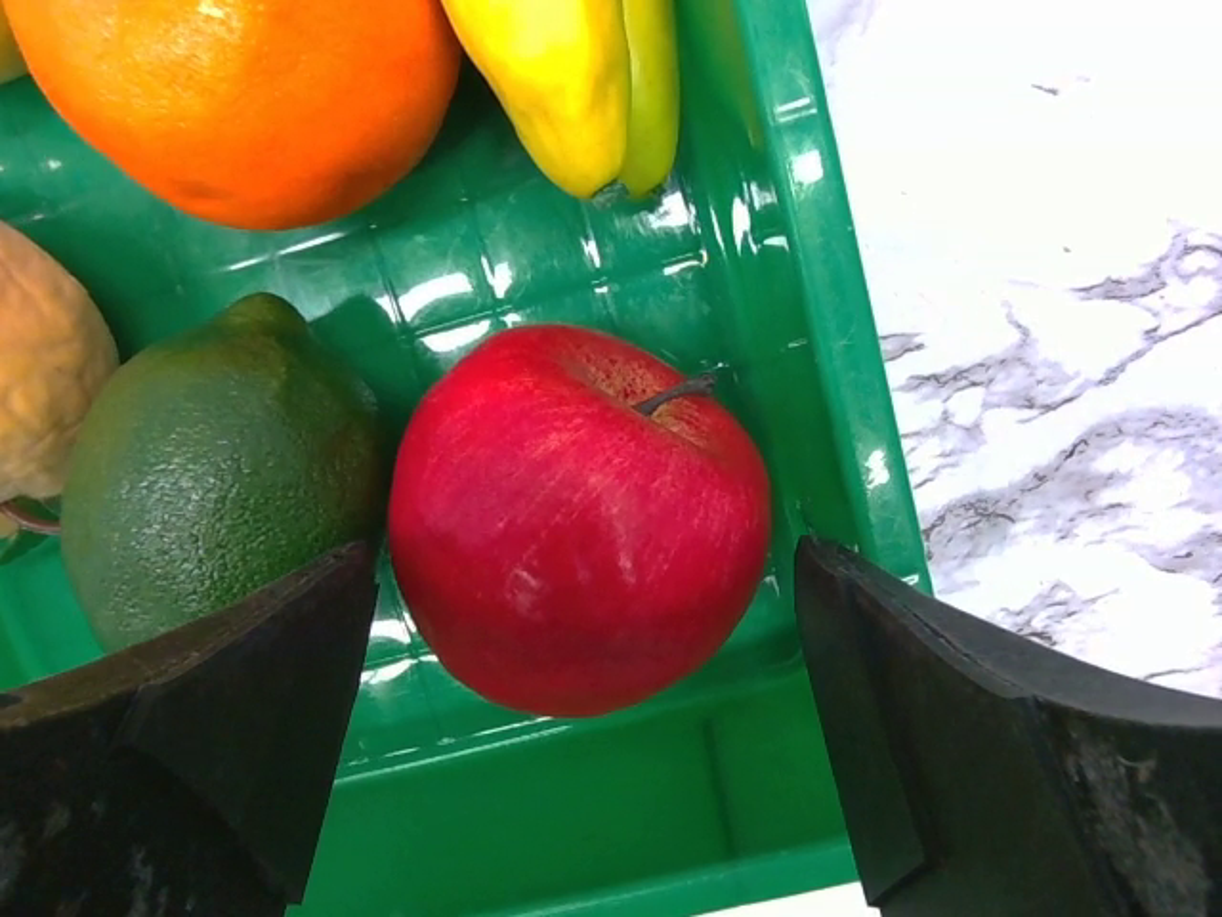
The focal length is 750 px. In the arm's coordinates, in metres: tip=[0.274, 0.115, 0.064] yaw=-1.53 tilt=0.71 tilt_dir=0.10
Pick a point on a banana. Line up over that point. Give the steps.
Banana: at (554, 58)
Going straight down, the gripper lands at: (587, 562)
Error right in the picture ≈ -0.003 m
Error up in the picture ≈ 0.090 m
Picture right, in the arm's axes = (cos(yaw), sin(yaw)) = (cos(-1.53), sin(-1.53)) = (0.041, -0.999)
Picture up, in the arm's axes = (-sin(yaw), cos(yaw)) = (0.999, 0.041)
Move = error right × picture right + error up × picture up = -0.003 × (0.041, -0.999) + 0.090 × (0.999, 0.041) = (0.090, 0.007) m
Goal = tip + move = (0.274, 0.115) + (0.090, 0.007) = (0.364, 0.122) m
Distance to move = √(0.090² + 0.007²) = 0.090 m
Lined up before moving (within 0.02 m)? 0.090 ≥ 0.02, so no
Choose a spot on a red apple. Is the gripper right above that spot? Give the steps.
Red apple: at (579, 526)
Going straight down, the gripper lands at: (587, 562)
Error right in the picture ≈ 0.001 m
Error up in the picture ≈ 0.013 m
Picture right, in the arm's axes = (cos(yaw), sin(yaw)) = (cos(-1.53), sin(-1.53)) = (0.041, -0.999)
Picture up, in the arm's axes = (-sin(yaw), cos(yaw)) = (0.999, 0.041)
Move = error right × picture right + error up × picture up = 0.001 × (0.041, -0.999) + 0.013 × (0.999, 0.041) = (0.013, 0.000) m
Goal = tip + move = (0.274, 0.115) + (0.013, 0.000) = (0.287, 0.115) m
Distance to move = √(0.013² + 0.000²) = 0.013 m
Lined up (within 0.02 m)? 0.013 < 0.02, so yes
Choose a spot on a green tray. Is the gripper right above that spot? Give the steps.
Green tray: at (684, 803)
Going straight down, the gripper lands at: (587, 562)
Error right in the picture ≈ 0.019 m
Error up in the picture ≈ -0.063 m
Picture right, in the arm's axes = (cos(yaw), sin(yaw)) = (cos(-1.53), sin(-1.53)) = (0.041, -0.999)
Picture up, in the arm's axes = (-sin(yaw), cos(yaw)) = (0.999, 0.041)
Move = error right × picture right + error up × picture up = 0.019 × (0.041, -0.999) + (-0.063) × (0.999, 0.041) = (-0.062, -0.022) m
Goal = tip + move = (0.274, 0.115) + (-0.062, -0.022) = (0.212, 0.093) m
Distance to move = √((-0.062)² + (-0.022)²) = 0.066 m
Lined up (within 0.02 m)? 0.066 ≥ 0.02, so no
